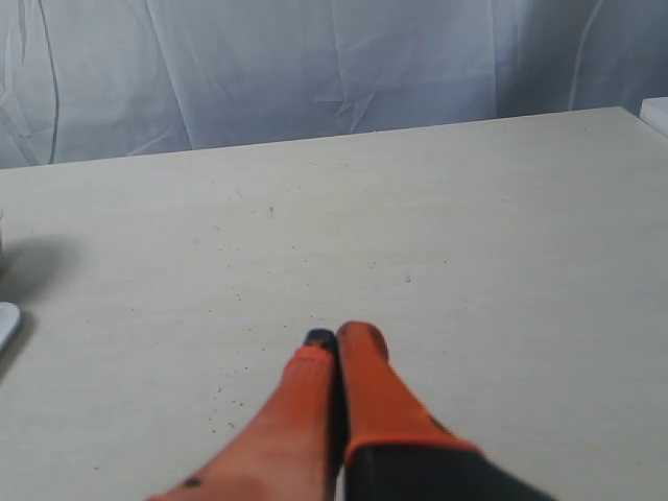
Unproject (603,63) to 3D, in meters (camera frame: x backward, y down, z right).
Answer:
(-0.728, -0.233, 0.379)

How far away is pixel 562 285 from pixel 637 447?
134 mm

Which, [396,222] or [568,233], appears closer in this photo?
[568,233]

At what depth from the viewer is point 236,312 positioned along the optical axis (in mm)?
402

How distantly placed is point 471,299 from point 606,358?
0.096 meters

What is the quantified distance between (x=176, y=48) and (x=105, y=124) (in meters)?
0.173

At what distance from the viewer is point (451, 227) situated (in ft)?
1.537

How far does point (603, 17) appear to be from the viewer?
2.274 feet

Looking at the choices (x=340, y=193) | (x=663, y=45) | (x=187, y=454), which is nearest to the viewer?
(x=187, y=454)

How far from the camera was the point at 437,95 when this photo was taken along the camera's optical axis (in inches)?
29.95

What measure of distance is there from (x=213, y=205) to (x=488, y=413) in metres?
0.357

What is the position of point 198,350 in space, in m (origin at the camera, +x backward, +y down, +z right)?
(-0.373, 0.087, -0.097)

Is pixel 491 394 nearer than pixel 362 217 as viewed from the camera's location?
Yes

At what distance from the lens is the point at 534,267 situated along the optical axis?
1.343 feet

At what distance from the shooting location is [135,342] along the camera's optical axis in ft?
1.267

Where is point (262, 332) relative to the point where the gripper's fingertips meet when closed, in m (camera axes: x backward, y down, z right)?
(-0.260, 0.043, -0.054)

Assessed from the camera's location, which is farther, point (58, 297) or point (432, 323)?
point (58, 297)

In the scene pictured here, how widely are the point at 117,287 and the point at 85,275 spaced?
0.045 meters

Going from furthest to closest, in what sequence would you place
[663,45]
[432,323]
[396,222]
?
[663,45] > [396,222] > [432,323]

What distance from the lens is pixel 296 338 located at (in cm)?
37.1

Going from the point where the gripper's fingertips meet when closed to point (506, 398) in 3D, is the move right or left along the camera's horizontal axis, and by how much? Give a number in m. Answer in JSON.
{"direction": "right", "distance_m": 0.103}

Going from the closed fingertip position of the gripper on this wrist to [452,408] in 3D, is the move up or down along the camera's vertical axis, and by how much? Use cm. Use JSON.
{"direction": "down", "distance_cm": 7.4}

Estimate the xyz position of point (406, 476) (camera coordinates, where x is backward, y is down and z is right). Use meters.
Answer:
(-0.063, 0.030, 0.009)

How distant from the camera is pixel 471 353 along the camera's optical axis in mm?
343

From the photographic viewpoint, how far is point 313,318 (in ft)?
1.270

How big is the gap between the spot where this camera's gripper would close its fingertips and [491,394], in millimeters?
227

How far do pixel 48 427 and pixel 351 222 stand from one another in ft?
0.948
